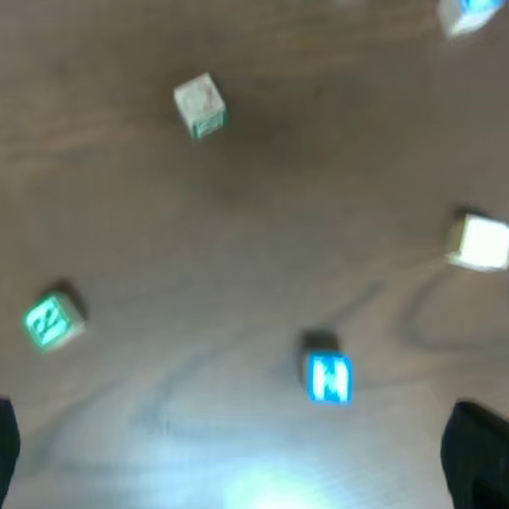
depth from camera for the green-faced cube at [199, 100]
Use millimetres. 349 mm
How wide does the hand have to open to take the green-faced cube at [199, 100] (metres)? 0.032 m
